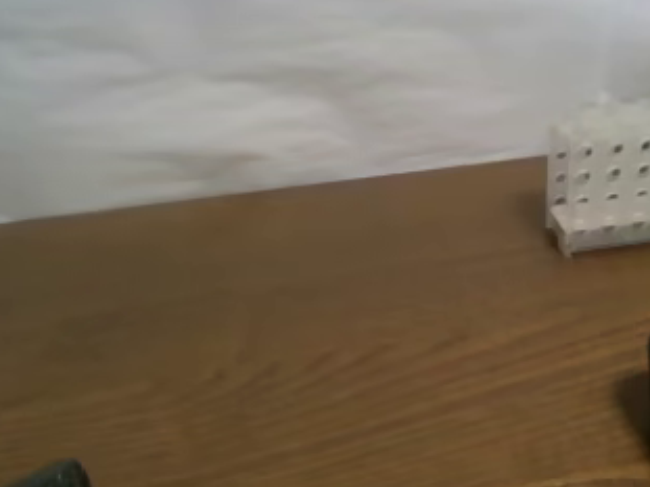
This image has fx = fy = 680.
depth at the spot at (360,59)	59.2 centimeters
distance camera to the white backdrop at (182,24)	57.5 centimeters
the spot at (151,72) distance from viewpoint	59.3 centimeters
